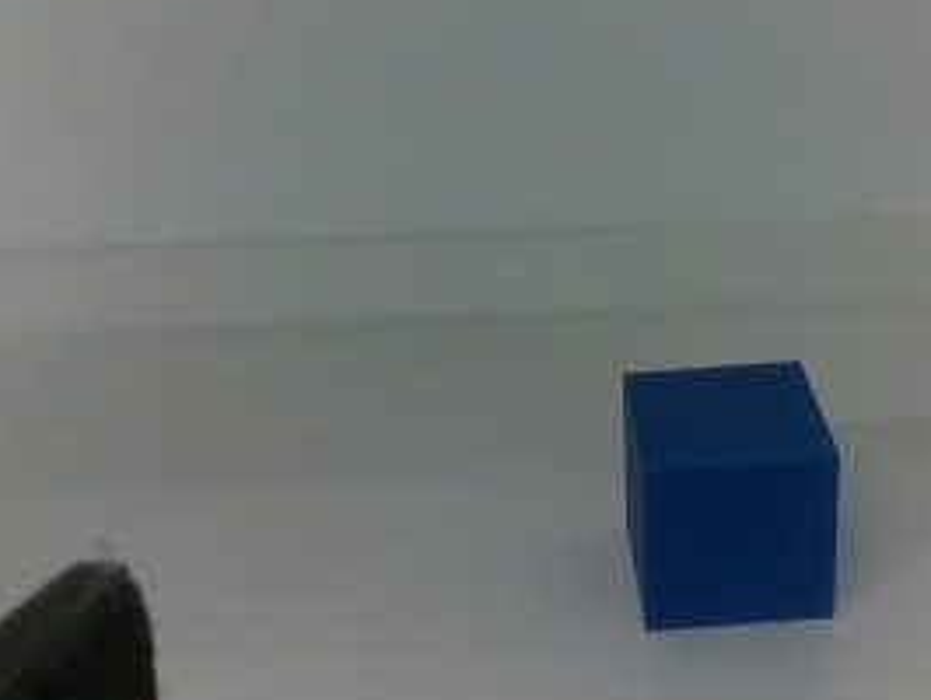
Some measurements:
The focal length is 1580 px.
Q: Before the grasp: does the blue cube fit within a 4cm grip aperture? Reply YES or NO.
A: NO.
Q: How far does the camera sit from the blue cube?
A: Roughly 39.5cm.
